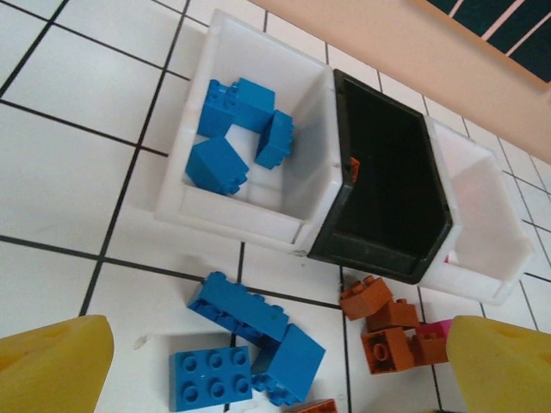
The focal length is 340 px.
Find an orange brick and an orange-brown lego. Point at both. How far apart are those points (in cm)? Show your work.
Orange brick: pixel (394, 314), depth ≈ 28.2 cm
Orange-brown lego: pixel (366, 297), depth ≈ 27.7 cm
Offset across the image ≈ 3.0 cm
Depth offset = 28.2 - 27.7 = 0.5 cm
Distance = √(offset across the image² + depth offset²) = √(3.0² + 0.5²) = 3.0 cm
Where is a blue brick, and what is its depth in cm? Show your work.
Pixel: (207, 378)
Edges: (170, 382), (250, 374)
Apparent size = √((250 - 170)² + (382 - 374)²) = 80 px
Real size ≈ 4.9 cm
Depth = focal length · real size / apparent size = 340 · 4.9 / 80 = 20.8 cm
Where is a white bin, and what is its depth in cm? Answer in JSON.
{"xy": [236, 52], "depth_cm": 30.6}
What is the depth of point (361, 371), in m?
0.278
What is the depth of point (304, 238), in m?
0.263
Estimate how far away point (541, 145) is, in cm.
68.7
